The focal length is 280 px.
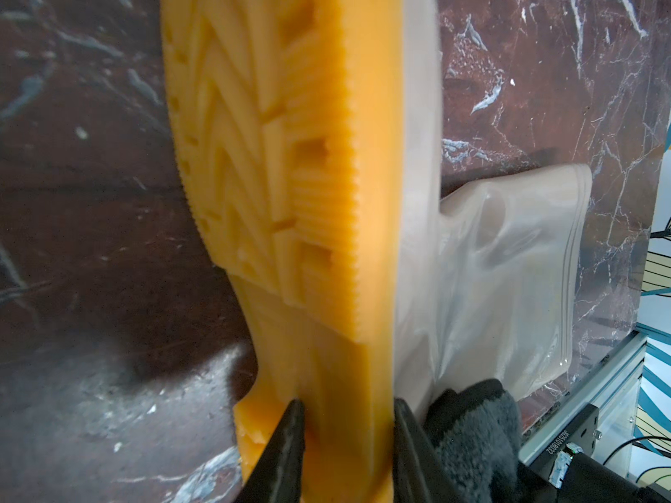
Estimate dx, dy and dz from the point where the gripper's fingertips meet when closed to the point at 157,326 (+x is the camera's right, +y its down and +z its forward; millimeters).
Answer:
(-70, -24, 12)

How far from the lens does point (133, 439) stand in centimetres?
10.9

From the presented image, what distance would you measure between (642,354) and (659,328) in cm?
5.0

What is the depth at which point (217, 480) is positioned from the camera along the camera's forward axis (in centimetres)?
12.8

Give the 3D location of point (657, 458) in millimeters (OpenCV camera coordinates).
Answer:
(575, 345, 480)

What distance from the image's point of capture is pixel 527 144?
207mm

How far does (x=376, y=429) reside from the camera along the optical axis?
0.246ft

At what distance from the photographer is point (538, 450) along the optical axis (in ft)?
0.995

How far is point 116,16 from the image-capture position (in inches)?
3.53

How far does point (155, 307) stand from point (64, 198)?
42mm

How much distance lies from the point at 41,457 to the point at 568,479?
430 mm

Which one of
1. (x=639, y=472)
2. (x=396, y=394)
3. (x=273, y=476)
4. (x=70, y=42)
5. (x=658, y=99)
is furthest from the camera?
(x=639, y=472)

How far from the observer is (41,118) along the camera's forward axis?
0.085 metres

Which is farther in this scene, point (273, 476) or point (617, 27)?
point (617, 27)

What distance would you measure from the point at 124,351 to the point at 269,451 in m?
0.069

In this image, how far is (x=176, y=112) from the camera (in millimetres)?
94

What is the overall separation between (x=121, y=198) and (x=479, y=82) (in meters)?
0.197

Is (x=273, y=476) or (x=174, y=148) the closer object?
(x=273, y=476)

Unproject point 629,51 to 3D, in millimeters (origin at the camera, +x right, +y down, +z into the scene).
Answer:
(294, -188, 270)

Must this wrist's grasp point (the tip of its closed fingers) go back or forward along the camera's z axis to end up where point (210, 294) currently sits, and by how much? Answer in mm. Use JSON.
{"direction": "forward", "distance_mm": 20}

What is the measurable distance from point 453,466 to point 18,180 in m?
0.168

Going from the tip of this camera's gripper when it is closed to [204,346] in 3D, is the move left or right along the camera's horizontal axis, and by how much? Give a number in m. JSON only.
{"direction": "left", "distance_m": 0.057}

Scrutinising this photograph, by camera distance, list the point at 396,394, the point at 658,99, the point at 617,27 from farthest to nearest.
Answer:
1. the point at 658,99
2. the point at 617,27
3. the point at 396,394

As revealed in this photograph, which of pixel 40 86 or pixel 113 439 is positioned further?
pixel 113 439

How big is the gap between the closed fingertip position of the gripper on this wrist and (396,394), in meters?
0.070

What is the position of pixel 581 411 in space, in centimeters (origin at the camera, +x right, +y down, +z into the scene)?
(31.3, 19.0, 34.5)

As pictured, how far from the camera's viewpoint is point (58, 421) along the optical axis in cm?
9.8
